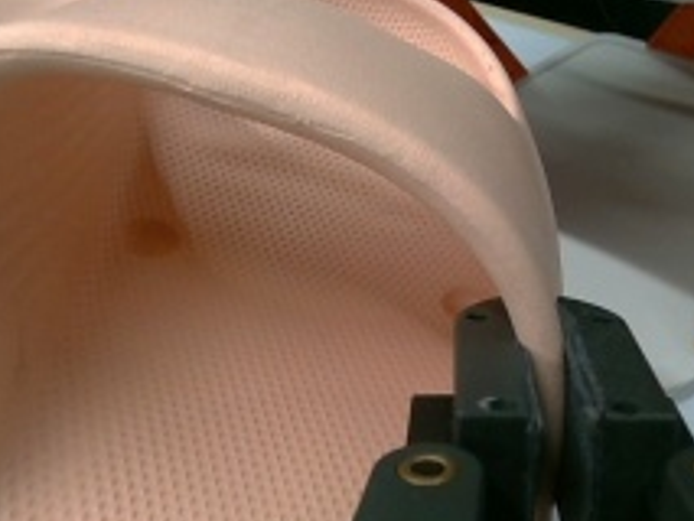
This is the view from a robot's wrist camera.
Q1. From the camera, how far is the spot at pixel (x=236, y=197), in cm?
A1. That's 17.4 cm.

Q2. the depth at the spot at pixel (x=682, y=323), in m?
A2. The depth is 0.287 m.

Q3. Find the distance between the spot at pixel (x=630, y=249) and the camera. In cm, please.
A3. Maybe 33.1 cm.

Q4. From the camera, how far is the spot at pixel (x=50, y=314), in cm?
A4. It's roughly 15.6 cm from the lens.

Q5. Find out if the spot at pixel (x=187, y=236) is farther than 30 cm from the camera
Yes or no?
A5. no

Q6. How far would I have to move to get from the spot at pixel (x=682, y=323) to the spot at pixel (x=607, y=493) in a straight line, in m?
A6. About 0.246 m, straight-line.

